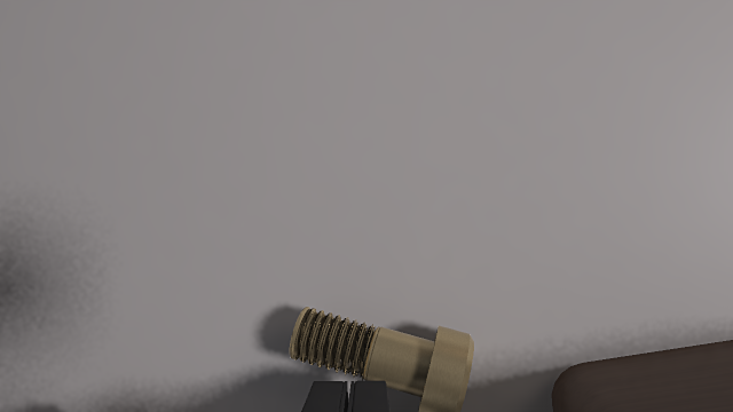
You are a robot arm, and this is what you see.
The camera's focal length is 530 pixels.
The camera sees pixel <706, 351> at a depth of 5.6in.
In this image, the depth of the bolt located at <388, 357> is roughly 5.6in.
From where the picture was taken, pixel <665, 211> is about 6.0in away.
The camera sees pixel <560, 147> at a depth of 6.2in.
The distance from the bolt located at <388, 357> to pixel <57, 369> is 4.6in.
